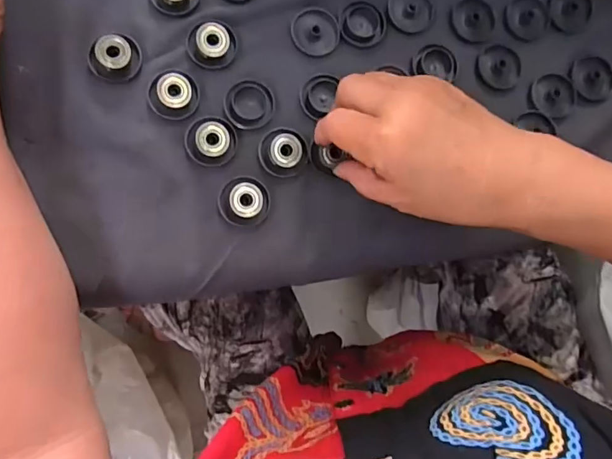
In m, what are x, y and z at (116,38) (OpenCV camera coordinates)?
(-0.123, -0.124, 0.301)

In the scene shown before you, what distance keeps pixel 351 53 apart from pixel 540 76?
0.469ft

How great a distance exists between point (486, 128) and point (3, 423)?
29.2cm

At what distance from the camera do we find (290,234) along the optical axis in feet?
1.06

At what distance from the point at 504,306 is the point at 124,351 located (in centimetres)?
42.9

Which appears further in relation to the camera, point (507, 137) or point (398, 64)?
point (398, 64)

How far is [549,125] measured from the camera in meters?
0.36

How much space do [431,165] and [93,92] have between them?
0.708ft

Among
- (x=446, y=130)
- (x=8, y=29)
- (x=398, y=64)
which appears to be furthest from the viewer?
(x=398, y=64)

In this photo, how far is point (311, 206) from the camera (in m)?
0.33

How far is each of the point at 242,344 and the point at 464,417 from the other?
0.18m

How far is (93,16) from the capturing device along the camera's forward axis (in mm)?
305

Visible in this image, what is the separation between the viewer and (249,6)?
0.33 meters

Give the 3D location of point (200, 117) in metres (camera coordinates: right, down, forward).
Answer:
(-0.071, -0.075, 0.315)

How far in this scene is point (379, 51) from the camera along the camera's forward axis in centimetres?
34.1

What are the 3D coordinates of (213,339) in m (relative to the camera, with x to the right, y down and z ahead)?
(-0.075, 0.088, 0.386)

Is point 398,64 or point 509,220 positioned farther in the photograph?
point 398,64

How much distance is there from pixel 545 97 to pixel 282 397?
302mm

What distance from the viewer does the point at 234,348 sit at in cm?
38.9

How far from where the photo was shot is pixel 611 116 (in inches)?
14.54

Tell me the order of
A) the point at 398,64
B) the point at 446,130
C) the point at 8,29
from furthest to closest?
the point at 398,64
the point at 8,29
the point at 446,130

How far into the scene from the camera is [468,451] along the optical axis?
0.809 feet
